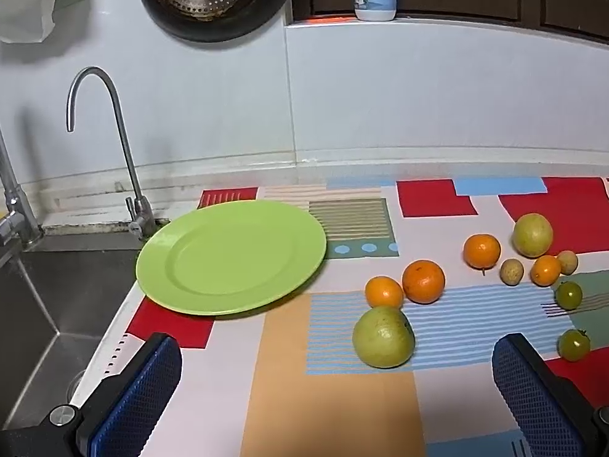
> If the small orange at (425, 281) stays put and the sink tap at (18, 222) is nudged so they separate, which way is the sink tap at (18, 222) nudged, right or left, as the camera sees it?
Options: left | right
left
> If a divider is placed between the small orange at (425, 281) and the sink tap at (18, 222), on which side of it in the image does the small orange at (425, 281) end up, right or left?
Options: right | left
right
